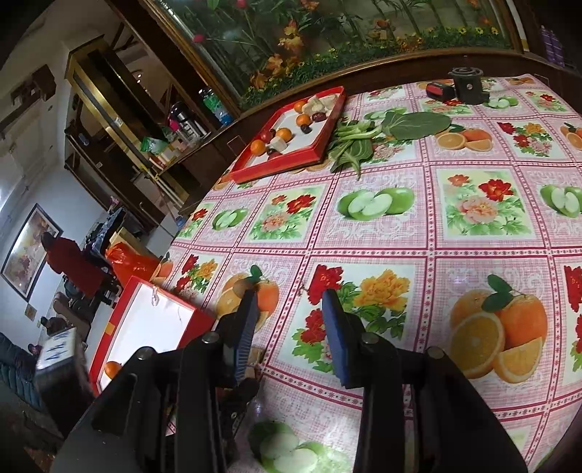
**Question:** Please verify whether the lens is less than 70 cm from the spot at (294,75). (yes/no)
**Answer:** No.

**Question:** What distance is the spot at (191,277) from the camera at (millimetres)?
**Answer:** 319 mm.

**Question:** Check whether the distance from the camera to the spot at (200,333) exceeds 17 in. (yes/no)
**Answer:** No.

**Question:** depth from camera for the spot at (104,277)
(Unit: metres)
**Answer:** 2.357 m.

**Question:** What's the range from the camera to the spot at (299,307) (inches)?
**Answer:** 7.7 in.

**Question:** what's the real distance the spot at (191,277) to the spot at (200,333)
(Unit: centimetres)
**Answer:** 12.3 cm.

